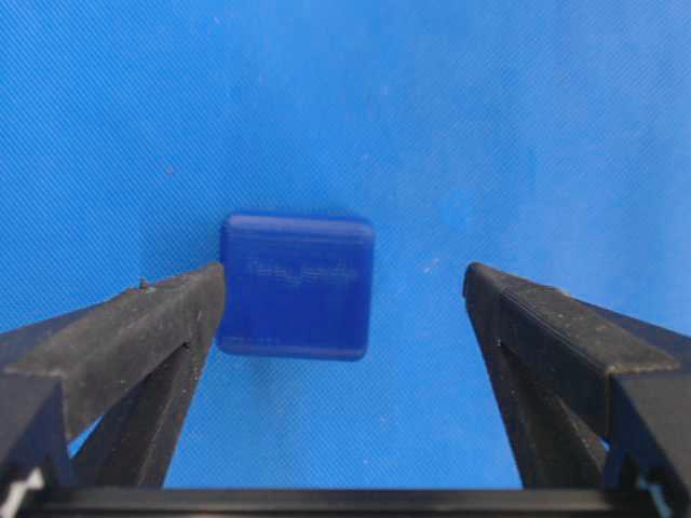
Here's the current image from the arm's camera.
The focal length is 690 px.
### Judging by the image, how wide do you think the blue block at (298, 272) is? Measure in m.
0.035 m

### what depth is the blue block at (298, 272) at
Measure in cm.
16.8 cm

